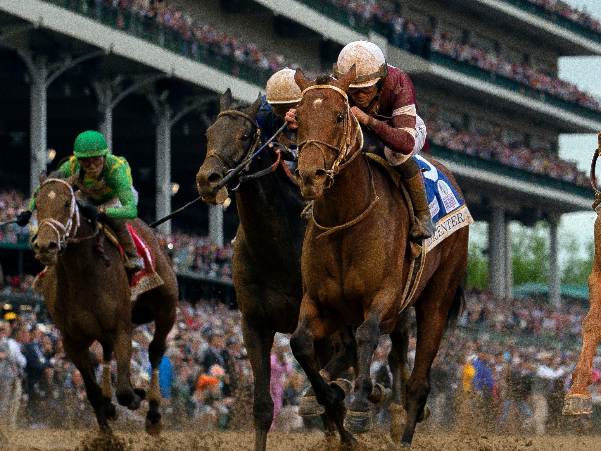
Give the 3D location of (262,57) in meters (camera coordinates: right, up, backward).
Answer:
(-1.07, 4.75, -38.15)

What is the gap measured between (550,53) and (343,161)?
55.0 m

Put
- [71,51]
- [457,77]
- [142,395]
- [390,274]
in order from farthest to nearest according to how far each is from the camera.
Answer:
[457,77], [71,51], [142,395], [390,274]

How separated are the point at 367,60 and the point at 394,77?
0.31 metres

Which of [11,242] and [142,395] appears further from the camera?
[11,242]

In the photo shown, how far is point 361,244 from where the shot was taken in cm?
829

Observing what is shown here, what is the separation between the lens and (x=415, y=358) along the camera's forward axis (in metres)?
9.31

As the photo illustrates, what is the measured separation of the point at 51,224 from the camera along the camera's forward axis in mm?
10677

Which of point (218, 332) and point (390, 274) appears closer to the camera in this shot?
point (390, 274)

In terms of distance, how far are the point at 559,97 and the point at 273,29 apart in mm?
18279

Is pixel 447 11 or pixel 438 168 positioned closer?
pixel 438 168

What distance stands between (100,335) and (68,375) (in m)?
6.70

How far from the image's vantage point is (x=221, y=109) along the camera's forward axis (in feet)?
31.7

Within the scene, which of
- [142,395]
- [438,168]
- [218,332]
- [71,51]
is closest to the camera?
[438,168]

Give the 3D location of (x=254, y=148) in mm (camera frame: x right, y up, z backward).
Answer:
(-319, 532, -9316)

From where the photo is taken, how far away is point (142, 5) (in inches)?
1284

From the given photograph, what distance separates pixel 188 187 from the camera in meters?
47.2

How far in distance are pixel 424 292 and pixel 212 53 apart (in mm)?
26675

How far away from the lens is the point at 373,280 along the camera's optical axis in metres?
8.26

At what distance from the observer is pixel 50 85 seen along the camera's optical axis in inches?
1380

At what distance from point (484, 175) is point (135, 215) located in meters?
39.5

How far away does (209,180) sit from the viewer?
8.72m

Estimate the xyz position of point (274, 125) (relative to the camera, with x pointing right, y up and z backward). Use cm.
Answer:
(-18, 72, -965)
